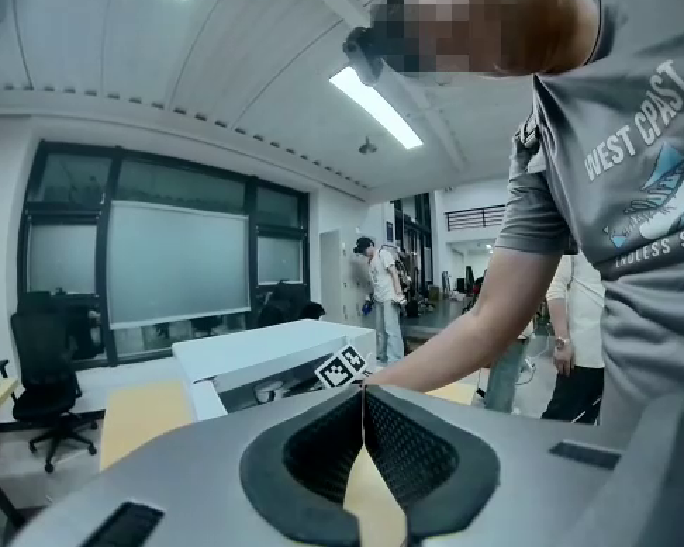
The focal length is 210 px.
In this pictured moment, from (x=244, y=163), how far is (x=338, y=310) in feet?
7.96

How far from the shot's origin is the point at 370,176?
3794 mm

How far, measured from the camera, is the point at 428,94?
157.6 centimetres

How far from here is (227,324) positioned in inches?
105.88

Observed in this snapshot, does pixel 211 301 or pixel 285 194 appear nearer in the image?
pixel 211 301

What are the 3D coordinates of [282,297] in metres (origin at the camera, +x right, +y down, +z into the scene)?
(-0.394, 0.156, 1.370)

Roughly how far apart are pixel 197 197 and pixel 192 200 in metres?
0.08

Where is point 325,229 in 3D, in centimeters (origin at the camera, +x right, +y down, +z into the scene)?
(-26.4, -70.4, 337.9)

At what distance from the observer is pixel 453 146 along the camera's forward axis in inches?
92.50

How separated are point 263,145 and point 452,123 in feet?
7.88

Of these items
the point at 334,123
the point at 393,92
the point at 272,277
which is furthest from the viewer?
the point at 272,277

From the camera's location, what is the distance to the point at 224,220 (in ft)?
8.63

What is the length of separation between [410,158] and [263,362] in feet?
11.66

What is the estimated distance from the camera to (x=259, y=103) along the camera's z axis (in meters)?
1.84

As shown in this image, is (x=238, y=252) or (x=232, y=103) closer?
(x=232, y=103)

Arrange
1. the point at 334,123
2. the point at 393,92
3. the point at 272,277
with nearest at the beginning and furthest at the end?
1. the point at 393,92
2. the point at 334,123
3. the point at 272,277

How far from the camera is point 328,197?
3.43 m

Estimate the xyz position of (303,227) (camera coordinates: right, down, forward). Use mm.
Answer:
(-639, -764, 3436)

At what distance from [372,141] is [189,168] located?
2.42 meters

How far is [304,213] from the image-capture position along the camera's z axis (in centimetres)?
344.5

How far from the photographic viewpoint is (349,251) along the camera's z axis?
3111 millimetres

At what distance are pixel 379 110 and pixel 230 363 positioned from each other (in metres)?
2.09
